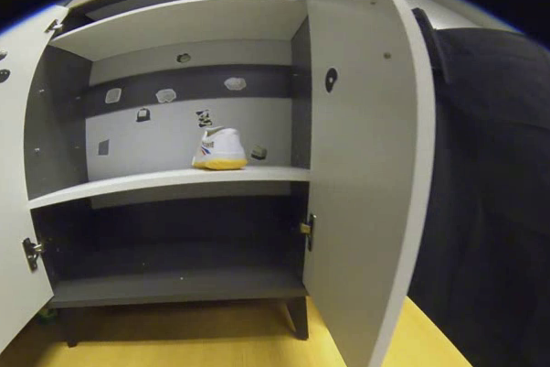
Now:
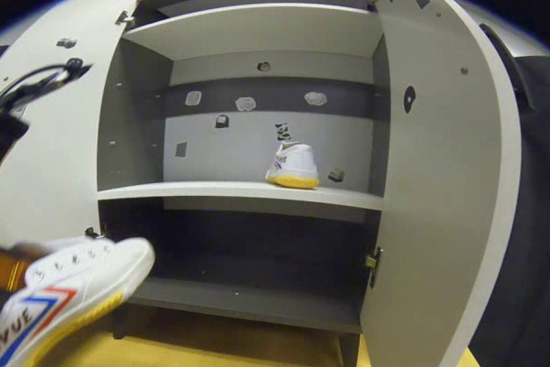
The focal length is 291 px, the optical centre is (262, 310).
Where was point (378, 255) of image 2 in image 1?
[312, 221]
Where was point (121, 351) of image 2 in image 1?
[79, 357]
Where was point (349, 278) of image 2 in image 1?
[285, 245]
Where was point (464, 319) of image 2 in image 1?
[404, 263]
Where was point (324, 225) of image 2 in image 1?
[252, 202]
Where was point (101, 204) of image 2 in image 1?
[34, 213]
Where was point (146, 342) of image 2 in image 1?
[101, 343]
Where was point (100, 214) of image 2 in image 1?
[33, 223]
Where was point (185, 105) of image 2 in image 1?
[105, 104]
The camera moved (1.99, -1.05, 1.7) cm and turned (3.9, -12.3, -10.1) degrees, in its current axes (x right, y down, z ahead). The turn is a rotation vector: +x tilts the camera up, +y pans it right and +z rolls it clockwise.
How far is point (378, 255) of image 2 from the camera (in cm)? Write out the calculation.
Same point in image 1: (312, 221)
Lens distortion: too large to triangulate
Depth: about 35.0 cm
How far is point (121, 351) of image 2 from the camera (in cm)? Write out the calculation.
Same point in image 1: (79, 357)
Lens distortion: too large to triangulate
Depth: about 52.3 cm
